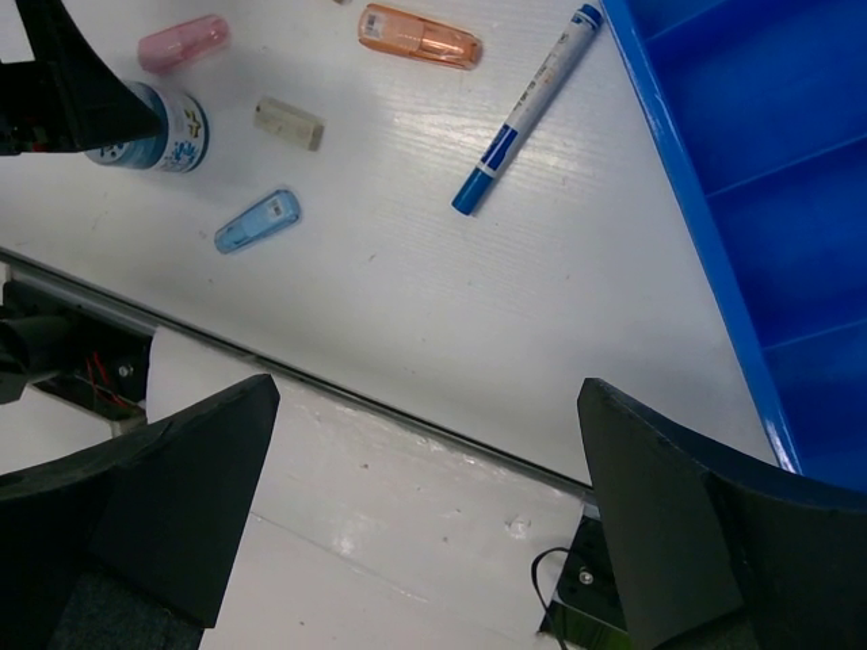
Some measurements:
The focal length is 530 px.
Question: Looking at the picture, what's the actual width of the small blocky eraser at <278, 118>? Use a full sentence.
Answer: To grasp the small blocky eraser at <278, 118>, the gripper must open about 2.4 cm.

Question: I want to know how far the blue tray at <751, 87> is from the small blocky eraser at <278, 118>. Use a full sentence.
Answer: Measured point to point, the blue tray at <751, 87> and the small blocky eraser at <278, 118> are 31.3 cm apart.

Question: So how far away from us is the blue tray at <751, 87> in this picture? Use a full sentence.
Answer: Looking through the camera, the blue tray at <751, 87> is about 29.4 cm away.

